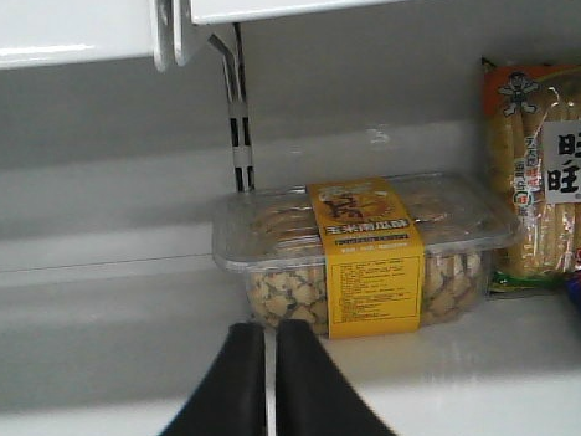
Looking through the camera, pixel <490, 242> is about 0.460m away.
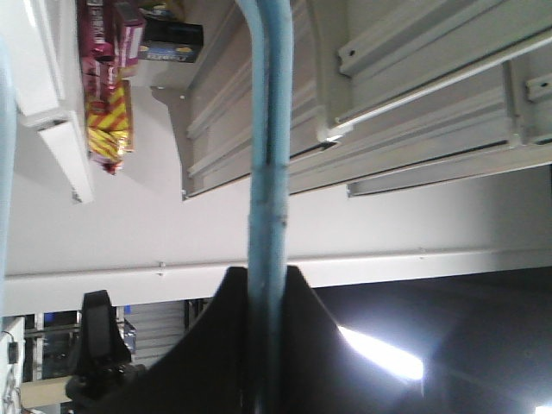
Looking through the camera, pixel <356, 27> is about 0.461m away.
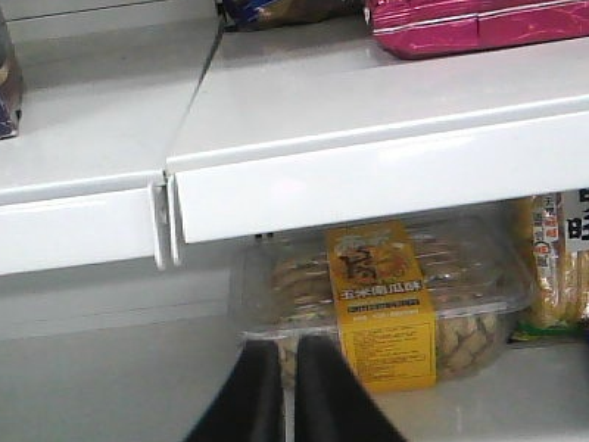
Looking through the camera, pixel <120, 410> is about 0.624m away.
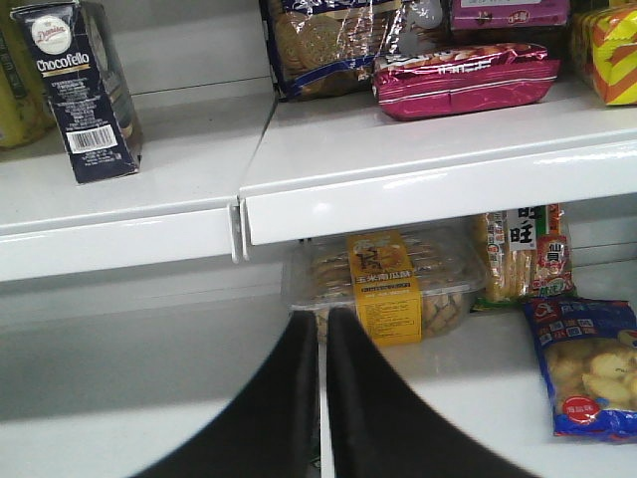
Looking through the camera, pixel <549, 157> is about 0.269m away.
